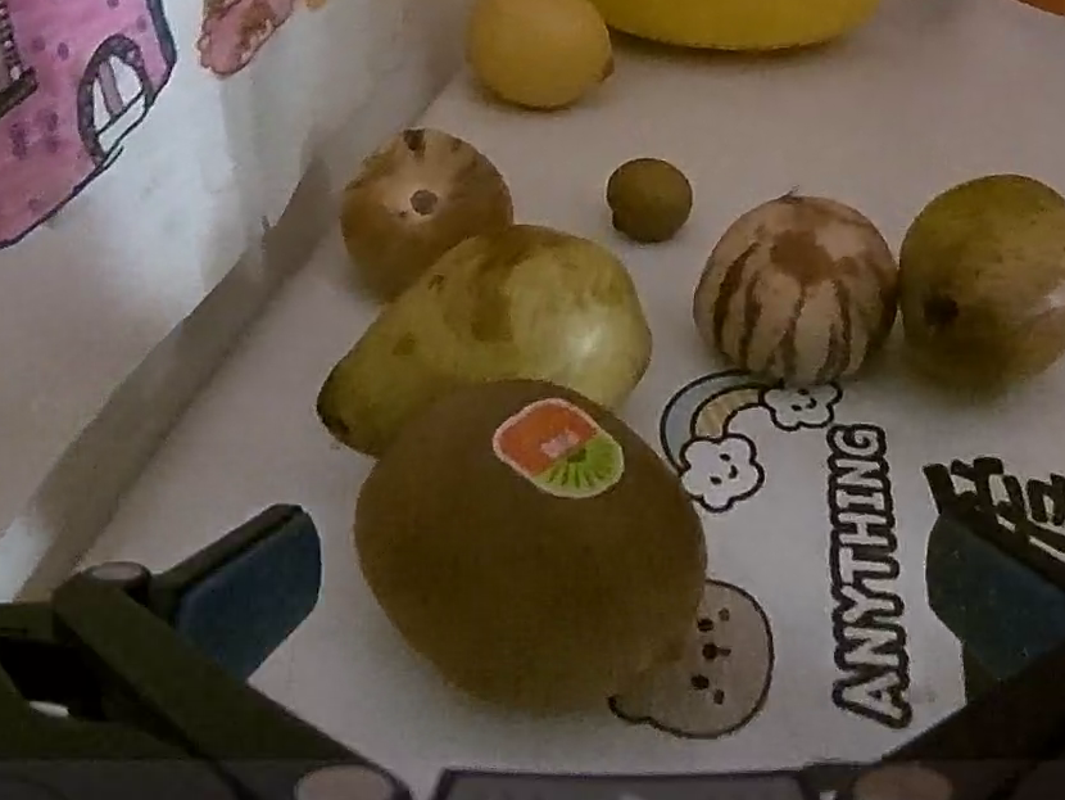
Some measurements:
### From the camera's view, which side of the lemon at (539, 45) faces away from the striped melon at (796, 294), left or right, so a sideways reach there won't hit the striped melon?
left

### If you swept your eyes down from the top edge of the picture, which of the striped melon or the brown kiwi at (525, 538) would you come to first?
the striped melon

### For someone looking through this camera's viewfinder, is the striped melon on their right or left?
right

### Cropping slivers off the image's upper edge, which object is lost sooner, the striped melon or the lemon?
the lemon

